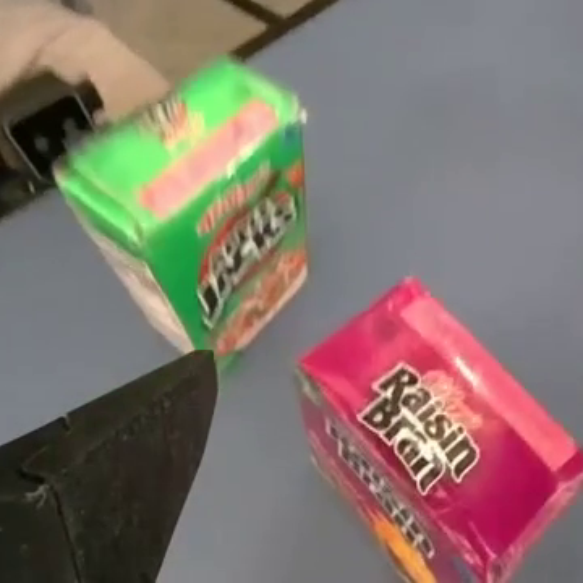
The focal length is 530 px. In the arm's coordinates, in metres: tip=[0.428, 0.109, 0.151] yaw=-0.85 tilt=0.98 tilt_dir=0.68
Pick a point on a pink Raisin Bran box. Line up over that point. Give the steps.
Pink Raisin Bran box: pixel (457, 468)
Where the gripper would land: (404, 419)
Error right in the picture ~ 0.012 m
Error up in the picture ~ -0.011 m
Picture right, in the arm's axes = (cos(yaw), sin(yaw)) = (cos(-0.85), sin(-0.85)) = (0.660, -0.751)
Picture up, in the arm's axes = (-sin(yaw), cos(yaw)) = (0.751, 0.660)
Move = error right * picture right + error up * picture up = 0.012 * (0.660, -0.751) + (-0.011) * (0.751, 0.660) = (0.000, -0.016) m
New position = tip + move = (0.428, 0.109) + (0.000, -0.016) = (0.428, 0.093) m
Length of the move = sqrt(0.000**2 + (-0.016)**2) = 0.016 m
Lined up before moving (within 0.02 m)? 0.016 < 0.02, so yes
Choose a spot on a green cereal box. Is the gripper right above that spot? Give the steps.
Green cereal box: pixel (183, 183)
Where the gripper would land: (404, 419)
Error right in the picture ~ -0.066 m
Error up in the picture ~ 0.074 m
Picture right, in the arm's axes = (cos(yaw), sin(yaw)) = (cos(-0.85), sin(-0.85)) = (0.660, -0.751)
Picture up, in the arm's axes = (-sin(yaw), cos(yaw)) = (0.751, 0.660)
Move = error right * picture right + error up * picture up = -0.066 * (0.660, -0.751) + 0.074 * (0.751, 0.660) = (0.012, 0.098) m
New position = tip + move = (0.428, 0.109) + (0.012, 0.098) = (0.440, 0.207) m
Length of the move = sqrt(0.012**2 + 0.098**2) = 0.099 m
Lined up (within 0.02 m)? 0.099 >= 0.02, so no
